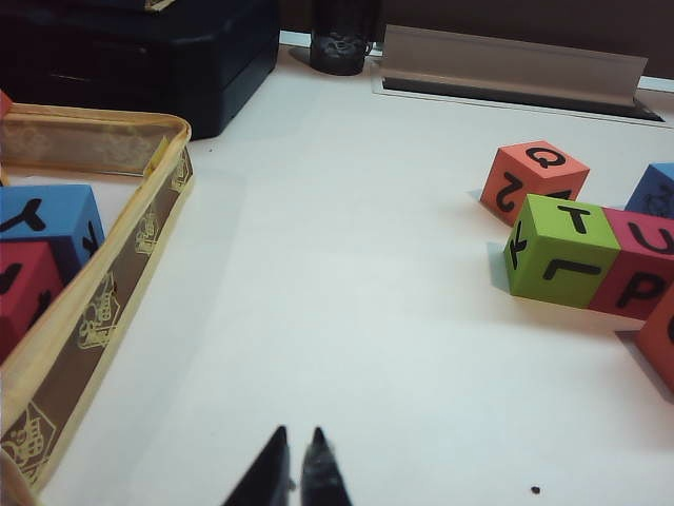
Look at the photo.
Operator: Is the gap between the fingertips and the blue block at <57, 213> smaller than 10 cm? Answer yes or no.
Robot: no
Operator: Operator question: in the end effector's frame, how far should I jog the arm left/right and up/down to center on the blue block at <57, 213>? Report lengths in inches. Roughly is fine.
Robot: The sideways and vertical offset from the gripper's axis to the blue block at <57, 213> is 6 in to the left and 1 in down.
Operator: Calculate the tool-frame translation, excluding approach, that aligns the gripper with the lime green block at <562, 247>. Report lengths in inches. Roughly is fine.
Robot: Go 5 in to the right and 2 in down.
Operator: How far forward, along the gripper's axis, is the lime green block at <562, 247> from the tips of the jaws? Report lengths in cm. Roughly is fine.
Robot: 19 cm from the fingertips.
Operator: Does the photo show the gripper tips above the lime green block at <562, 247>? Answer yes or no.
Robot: No.
